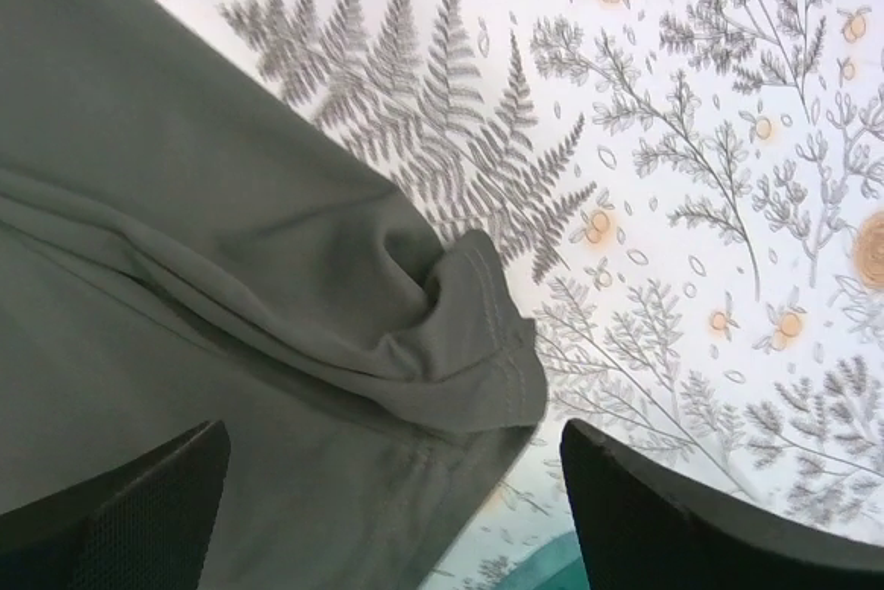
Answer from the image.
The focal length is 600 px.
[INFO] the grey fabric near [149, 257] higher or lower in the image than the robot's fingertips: higher
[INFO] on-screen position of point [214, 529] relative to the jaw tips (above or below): below
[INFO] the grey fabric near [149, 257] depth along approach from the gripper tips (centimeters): 8.2
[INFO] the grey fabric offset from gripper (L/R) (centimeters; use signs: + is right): -8.8
